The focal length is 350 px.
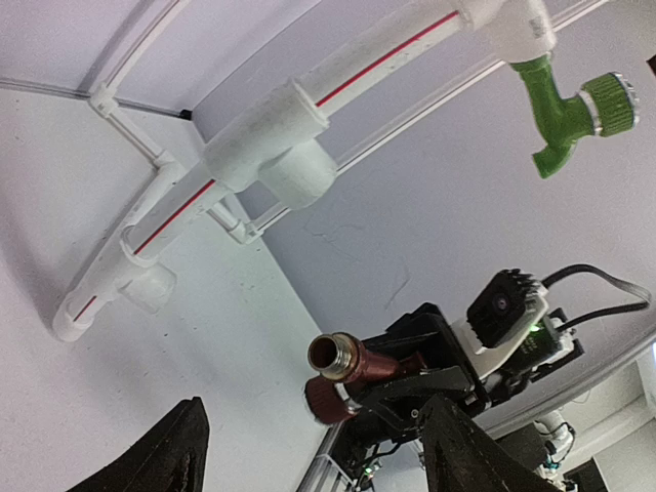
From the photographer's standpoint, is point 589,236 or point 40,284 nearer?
point 40,284

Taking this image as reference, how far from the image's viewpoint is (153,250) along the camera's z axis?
215 millimetres

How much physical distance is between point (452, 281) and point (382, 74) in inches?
23.57

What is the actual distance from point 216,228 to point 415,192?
1.294 ft

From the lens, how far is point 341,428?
56.6 centimetres

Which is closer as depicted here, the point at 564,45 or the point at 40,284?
the point at 40,284

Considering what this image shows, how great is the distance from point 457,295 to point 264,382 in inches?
16.55

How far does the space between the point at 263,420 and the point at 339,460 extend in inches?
6.29

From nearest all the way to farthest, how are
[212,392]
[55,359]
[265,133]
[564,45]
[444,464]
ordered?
1. [444,464]
2. [265,133]
3. [55,359]
4. [212,392]
5. [564,45]

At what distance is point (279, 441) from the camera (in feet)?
1.484

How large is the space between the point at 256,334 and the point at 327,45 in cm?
61.8

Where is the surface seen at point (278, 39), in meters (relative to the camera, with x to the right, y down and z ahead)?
(-0.098, -0.475, 0.732)

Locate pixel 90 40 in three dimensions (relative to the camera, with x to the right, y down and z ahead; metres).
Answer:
(-0.372, -0.324, 0.419)

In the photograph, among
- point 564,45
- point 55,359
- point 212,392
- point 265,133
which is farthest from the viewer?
point 564,45

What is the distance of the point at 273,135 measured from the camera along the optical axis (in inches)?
6.44

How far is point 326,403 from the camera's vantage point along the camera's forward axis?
8.52 inches

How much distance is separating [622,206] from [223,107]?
0.936 metres

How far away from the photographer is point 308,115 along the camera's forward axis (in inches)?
6.24

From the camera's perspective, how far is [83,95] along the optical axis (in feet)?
1.565

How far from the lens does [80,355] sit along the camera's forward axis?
288 mm

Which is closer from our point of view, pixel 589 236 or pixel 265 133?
pixel 265 133

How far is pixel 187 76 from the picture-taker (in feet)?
2.232

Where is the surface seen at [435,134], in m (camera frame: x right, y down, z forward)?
(0.231, -0.210, 0.653)
